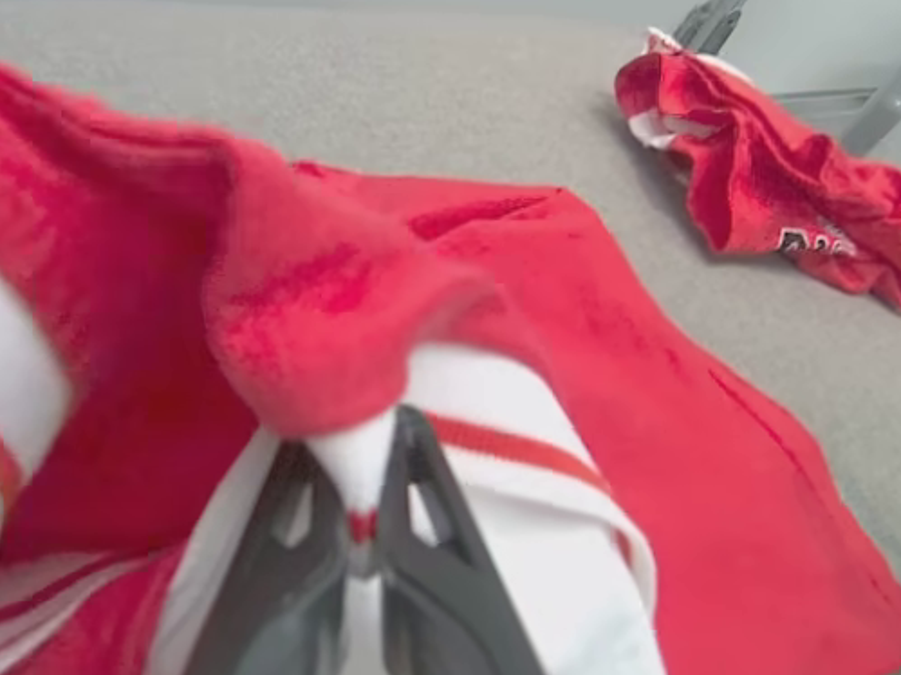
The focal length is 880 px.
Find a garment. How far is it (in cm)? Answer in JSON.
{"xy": [784, 197], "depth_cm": 43.6}
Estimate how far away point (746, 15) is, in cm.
120.5
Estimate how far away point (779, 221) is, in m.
0.43
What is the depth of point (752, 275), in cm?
44.6
